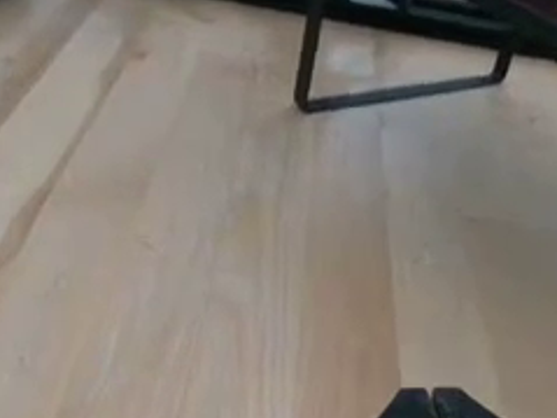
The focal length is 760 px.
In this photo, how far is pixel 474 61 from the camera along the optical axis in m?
0.689

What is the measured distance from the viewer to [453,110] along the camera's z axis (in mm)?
593

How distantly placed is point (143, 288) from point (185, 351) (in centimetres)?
4.8

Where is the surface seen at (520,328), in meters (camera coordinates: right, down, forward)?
(0.126, 0.061, 0.377)

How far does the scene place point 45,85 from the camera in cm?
53.1

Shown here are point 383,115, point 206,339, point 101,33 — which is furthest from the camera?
point 101,33

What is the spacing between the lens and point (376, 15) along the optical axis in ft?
2.369

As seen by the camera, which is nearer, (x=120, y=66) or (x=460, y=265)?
(x=460, y=265)

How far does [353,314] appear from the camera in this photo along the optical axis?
37.0 centimetres

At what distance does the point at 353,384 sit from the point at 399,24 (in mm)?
472

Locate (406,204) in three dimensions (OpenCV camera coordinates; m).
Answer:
(0.080, -0.002, 0.465)

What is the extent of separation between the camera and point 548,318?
38.6 centimetres

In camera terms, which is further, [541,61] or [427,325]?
[541,61]

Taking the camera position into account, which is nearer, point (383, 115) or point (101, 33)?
point (383, 115)

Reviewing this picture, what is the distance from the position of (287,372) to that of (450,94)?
0.359 metres

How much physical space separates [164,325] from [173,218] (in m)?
0.087

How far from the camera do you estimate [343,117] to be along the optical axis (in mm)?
553

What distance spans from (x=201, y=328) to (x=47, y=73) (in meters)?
0.273

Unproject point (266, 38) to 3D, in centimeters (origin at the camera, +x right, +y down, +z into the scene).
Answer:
(-0.8, -14.2, 66.1)

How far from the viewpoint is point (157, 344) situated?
13.27 inches

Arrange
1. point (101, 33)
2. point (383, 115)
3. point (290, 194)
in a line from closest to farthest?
point (290, 194)
point (383, 115)
point (101, 33)

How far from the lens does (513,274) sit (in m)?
0.417

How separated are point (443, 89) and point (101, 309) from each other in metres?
0.374
